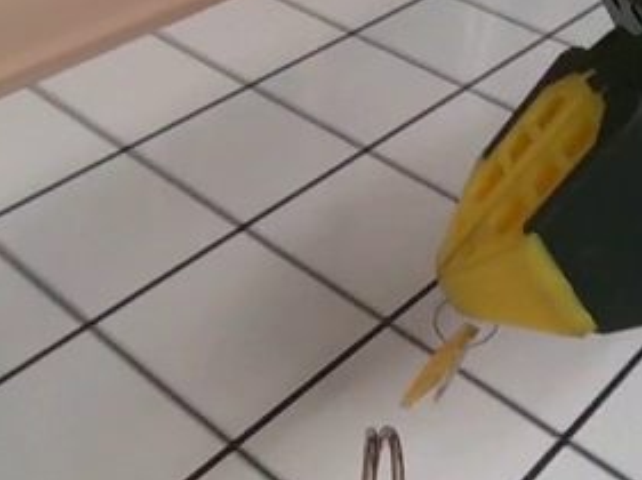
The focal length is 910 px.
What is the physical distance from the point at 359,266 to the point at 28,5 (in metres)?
0.307

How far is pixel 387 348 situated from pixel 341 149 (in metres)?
0.159

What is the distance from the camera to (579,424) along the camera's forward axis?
0.389m

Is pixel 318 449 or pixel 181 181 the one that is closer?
pixel 318 449

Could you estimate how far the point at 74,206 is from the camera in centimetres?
49.4

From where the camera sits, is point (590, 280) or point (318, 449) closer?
point (590, 280)

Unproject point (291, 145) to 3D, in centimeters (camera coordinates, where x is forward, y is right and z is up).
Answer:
(54.2, -1.7, 5.6)

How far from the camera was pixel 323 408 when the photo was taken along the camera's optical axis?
15.50 inches

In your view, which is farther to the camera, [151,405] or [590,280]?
[151,405]

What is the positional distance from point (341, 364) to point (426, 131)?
196 mm

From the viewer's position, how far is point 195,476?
36.6 cm

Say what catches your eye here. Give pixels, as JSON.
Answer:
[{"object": "small brass key", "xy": [428, 371]}]

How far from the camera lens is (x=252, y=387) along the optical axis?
1.319 feet

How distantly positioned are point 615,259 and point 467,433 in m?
0.195

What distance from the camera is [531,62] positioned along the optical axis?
623 millimetres

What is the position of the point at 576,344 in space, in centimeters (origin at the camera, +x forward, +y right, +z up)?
(42.4, 12.2, -5.0)

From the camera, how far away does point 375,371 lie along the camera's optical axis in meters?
0.410

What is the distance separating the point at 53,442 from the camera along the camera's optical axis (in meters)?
0.378
